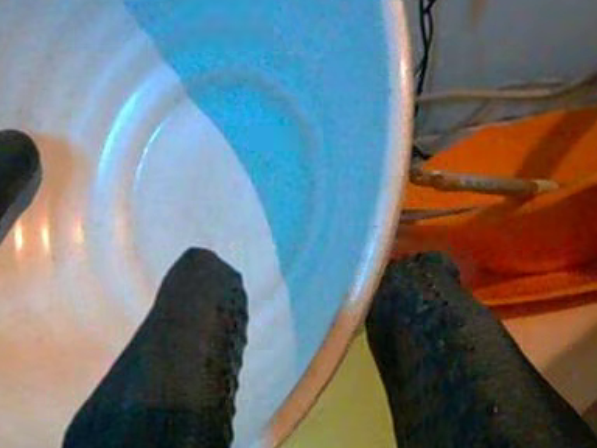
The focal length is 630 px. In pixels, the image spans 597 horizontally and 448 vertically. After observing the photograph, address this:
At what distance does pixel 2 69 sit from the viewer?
19.0 centimetres

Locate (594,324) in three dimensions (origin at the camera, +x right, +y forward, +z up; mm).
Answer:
(135, 287, -46)

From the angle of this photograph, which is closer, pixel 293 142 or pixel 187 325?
pixel 187 325

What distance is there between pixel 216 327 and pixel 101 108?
137mm

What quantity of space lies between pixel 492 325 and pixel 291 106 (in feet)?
0.311

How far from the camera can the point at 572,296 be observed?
0.316 m

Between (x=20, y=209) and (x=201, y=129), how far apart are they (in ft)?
0.215

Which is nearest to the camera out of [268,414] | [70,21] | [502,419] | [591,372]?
[502,419]

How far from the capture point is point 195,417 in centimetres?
6.6

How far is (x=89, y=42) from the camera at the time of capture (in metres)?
0.189

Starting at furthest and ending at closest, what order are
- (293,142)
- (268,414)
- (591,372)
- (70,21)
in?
(591,372) > (70,21) > (293,142) > (268,414)

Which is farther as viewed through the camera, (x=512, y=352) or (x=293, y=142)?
(x=293, y=142)

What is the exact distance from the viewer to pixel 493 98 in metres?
0.587

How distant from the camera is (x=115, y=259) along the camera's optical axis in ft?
0.635

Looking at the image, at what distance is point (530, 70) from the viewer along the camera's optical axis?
547 mm

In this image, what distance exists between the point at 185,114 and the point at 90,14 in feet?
0.136

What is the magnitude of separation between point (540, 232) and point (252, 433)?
0.239 metres

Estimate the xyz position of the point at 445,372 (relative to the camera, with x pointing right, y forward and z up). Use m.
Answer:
(0.017, 0.072, -0.017)

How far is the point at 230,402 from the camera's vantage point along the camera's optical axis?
7.4cm

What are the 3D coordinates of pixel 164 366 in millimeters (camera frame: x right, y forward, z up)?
(-15, 70, -16)

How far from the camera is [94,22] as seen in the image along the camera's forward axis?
186 mm

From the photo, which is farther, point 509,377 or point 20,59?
point 20,59
